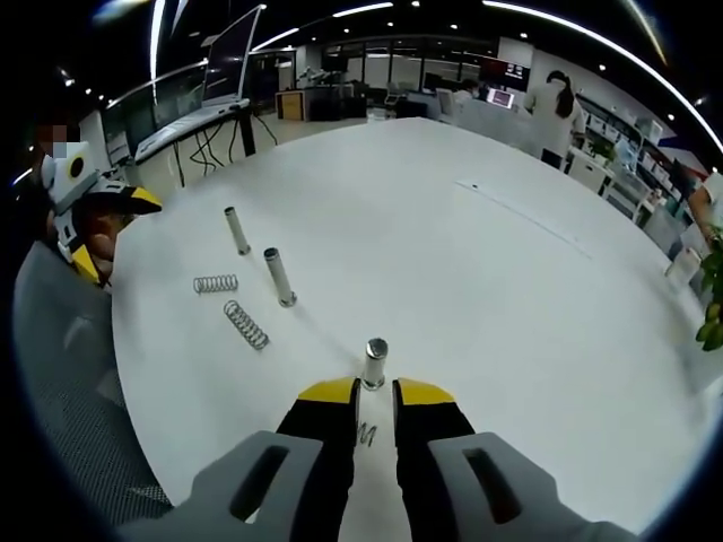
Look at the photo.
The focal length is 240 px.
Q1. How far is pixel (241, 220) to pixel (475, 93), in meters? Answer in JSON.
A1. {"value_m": 2.995}

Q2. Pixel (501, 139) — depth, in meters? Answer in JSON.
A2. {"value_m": 0.966}

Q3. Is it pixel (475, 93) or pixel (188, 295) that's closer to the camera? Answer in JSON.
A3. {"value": "pixel (188, 295)"}

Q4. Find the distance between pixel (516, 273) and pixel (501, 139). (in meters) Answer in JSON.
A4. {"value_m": 1.139}

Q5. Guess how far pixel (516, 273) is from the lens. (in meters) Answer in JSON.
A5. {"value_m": 0.242}

